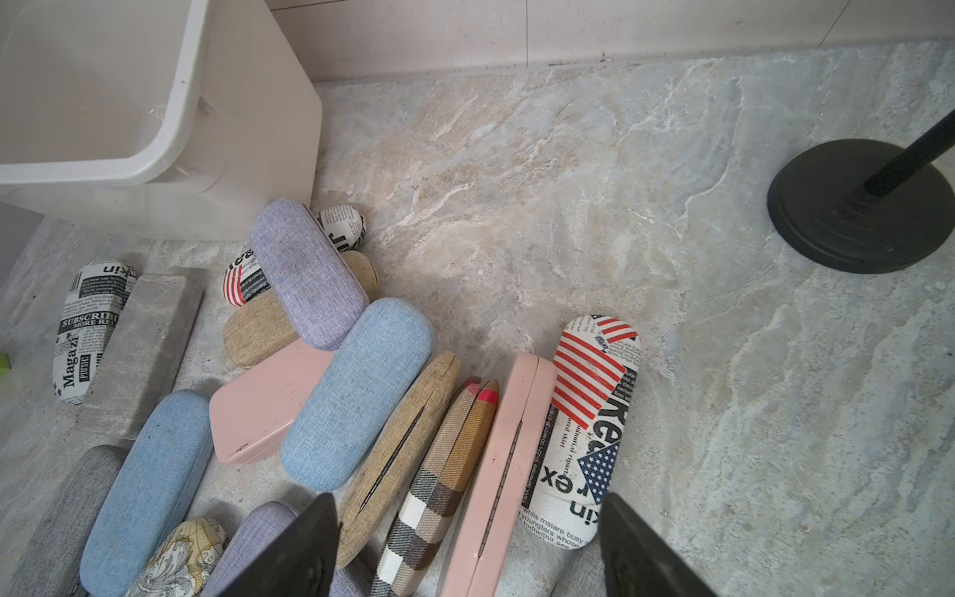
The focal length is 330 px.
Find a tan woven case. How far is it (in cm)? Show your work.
Position in the image: (400, 450)
Opposite edges: (373, 447), (413, 472)
Size in the image = √((413 − 373)² + (472 − 447)²) = 47 px
Physical size ≈ 3.2 cm
Depth = focal length × physical size ÷ size in the image = 330 × 3.2 ÷ 47 = 22.5 cm
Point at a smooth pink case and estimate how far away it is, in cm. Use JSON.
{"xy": [509, 454], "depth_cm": 20.8}
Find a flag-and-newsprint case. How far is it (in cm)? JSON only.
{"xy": [584, 430], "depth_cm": 23.5}
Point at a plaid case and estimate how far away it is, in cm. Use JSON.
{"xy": [438, 480], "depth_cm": 22.3}
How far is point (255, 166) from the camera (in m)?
0.33
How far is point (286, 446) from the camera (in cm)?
26.7
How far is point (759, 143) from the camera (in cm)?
31.8
